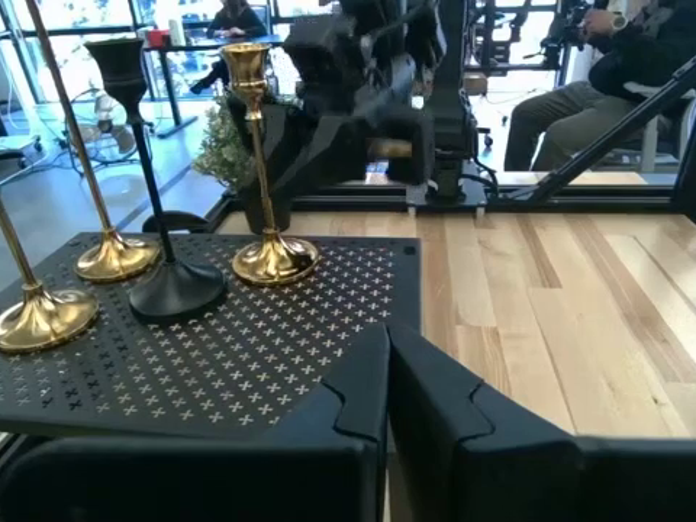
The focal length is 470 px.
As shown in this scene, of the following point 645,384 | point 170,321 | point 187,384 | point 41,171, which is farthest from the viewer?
point 41,171

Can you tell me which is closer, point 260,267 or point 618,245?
point 260,267

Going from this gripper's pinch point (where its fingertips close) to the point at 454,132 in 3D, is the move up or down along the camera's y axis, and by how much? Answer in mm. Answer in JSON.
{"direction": "up", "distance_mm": 223}

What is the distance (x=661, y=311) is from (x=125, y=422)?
56.3 centimetres

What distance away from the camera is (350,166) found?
0.379 metres

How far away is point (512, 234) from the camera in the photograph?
0.724 m

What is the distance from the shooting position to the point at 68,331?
0.317 meters

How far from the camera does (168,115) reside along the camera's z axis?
4891 millimetres

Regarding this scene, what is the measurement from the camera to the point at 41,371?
29.2cm

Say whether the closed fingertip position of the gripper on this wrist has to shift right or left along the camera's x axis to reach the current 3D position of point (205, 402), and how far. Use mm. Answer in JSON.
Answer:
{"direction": "left", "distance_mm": 92}

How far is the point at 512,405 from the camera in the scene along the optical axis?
0.067 m

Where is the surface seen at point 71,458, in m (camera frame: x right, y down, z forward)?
(-0.021, 0.015, 0.035)

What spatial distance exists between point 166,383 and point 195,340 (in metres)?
0.042

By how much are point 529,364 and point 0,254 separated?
3.237 meters

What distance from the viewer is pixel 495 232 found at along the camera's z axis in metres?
0.726

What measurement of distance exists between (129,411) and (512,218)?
0.660 meters

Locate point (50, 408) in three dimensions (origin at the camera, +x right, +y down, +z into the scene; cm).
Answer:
(-17.0, 8.4, 26.4)

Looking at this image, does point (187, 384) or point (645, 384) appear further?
point (645, 384)

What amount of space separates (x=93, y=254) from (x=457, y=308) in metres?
0.392

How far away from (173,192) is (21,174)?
171.4 cm

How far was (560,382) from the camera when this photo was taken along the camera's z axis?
1.486 feet

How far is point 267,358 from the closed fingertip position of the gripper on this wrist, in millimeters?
205

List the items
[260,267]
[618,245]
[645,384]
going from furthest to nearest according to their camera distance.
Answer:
[618,245]
[645,384]
[260,267]

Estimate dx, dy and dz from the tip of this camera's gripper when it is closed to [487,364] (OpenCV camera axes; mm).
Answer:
(133, 85, 368)

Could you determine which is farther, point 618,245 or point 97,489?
point 618,245

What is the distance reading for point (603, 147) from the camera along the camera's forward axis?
0.720 metres

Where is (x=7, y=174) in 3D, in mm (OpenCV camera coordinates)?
(-2966, -753, 4055)
